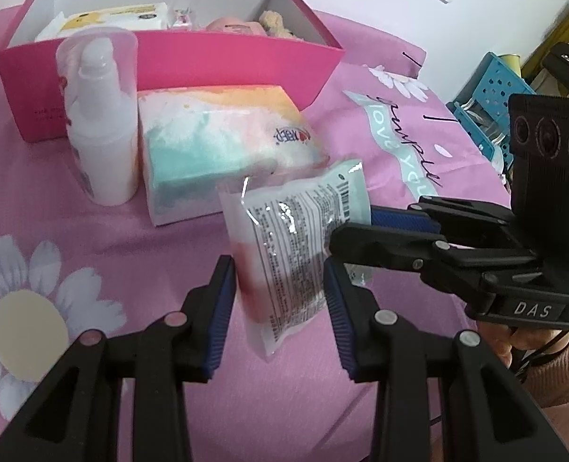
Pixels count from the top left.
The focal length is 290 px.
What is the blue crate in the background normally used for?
It is normally used for storing or carrying items.
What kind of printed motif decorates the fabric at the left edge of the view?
A large flower
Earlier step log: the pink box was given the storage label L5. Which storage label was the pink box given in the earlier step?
The pink box was given the storage label L5.
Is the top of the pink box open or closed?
Open
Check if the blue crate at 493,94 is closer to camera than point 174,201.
nope
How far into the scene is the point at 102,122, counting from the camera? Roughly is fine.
0.12 m
